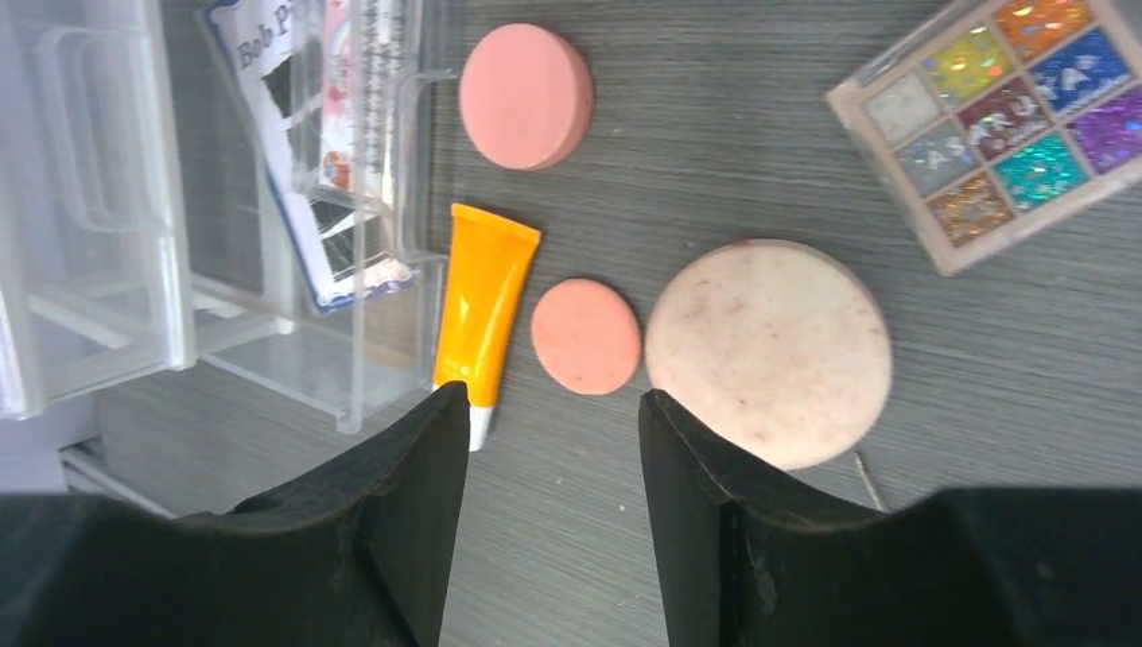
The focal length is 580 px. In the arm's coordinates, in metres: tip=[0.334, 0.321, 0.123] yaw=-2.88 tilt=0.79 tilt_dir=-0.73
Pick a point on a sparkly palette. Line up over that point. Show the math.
Sparkly palette: at (989, 115)
Where the gripper would land: (672, 325)
Error right in the picture ≈ 0.094 m
Error up in the picture ≈ 0.074 m
Picture right, in the arm's axes = (cos(yaw), sin(yaw)) = (cos(-2.88), sin(-2.88)) = (-0.966, -0.259)
Picture up, in the arm's axes = (-sin(yaw), cos(yaw)) = (0.259, -0.966)
Move = error right × picture right + error up × picture up = 0.094 × (-0.966, -0.259) + 0.074 × (0.259, -0.966) = (-0.072, -0.096) m
Target = tip + move = (0.334, 0.321) + (-0.072, -0.096) = (0.262, 0.225) m
Distance to move = √((-0.072)² + (-0.096)²) = 0.120 m
Lined up before moving (within 0.02 m)? 0.120 ≥ 0.02, so no
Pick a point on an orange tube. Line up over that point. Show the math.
Orange tube: at (493, 241)
Where the gripper would land: (672, 325)
Error right in the picture ≈ -0.084 m
Error up in the picture ≈ 0.029 m
Picture right, in the arm's axes = (cos(yaw), sin(yaw)) = (cos(-2.88), sin(-2.88)) = (-0.966, -0.259)
Picture up, in the arm's axes = (-sin(yaw), cos(yaw)) = (0.259, -0.966)
Move = error right × picture right + error up × picture up = -0.084 × (-0.966, -0.259) + 0.029 × (0.259, -0.966) = (0.089, -0.006) m
Target = tip + move = (0.334, 0.321) + (0.089, -0.006) = (0.423, 0.315) m
Distance to move = √(0.089² + (-0.006)²) = 0.089 m
Lined up before moving (within 0.02 m)? 0.089 ≥ 0.02, so no
